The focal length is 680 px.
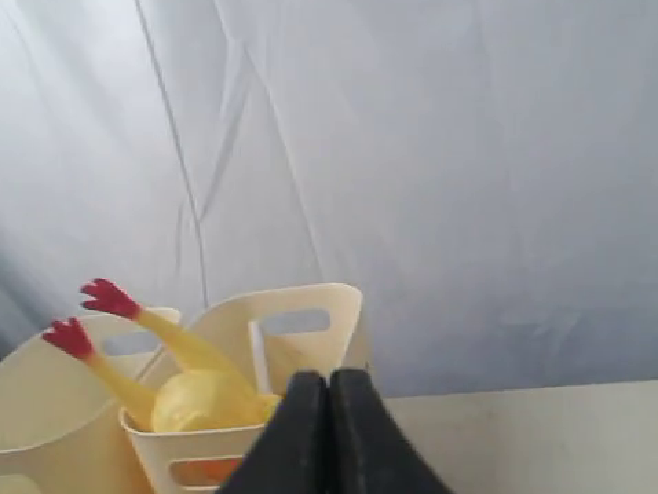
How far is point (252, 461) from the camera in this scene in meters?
0.086

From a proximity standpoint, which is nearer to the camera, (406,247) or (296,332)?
(296,332)

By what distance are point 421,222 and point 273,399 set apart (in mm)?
310

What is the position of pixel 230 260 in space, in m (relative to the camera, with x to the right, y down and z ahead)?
(-0.127, 0.018, 0.876)

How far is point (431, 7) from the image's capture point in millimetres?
689

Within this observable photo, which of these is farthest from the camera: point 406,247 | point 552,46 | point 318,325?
point 406,247

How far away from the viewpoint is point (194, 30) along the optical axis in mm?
757

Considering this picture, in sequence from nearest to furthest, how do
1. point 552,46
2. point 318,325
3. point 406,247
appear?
point 552,46 → point 318,325 → point 406,247

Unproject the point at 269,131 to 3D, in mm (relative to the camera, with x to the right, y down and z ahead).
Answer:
(-70, -135, 788)

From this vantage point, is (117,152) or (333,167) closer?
(333,167)

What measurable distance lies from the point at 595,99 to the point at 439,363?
0.366 metres

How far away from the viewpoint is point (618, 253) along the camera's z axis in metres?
0.746

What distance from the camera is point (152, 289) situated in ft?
3.054

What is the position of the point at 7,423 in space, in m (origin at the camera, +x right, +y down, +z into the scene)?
(-0.315, 0.173, 0.673)

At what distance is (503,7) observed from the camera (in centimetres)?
67.3

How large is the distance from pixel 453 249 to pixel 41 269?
58.4 centimetres

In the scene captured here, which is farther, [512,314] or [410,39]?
[512,314]

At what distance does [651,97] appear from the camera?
67.5 centimetres

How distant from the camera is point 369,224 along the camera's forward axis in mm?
806

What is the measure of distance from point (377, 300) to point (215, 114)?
0.983ft

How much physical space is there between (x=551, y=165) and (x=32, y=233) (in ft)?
2.250

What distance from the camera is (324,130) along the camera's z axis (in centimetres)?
77.1

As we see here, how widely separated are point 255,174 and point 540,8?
36.1 cm
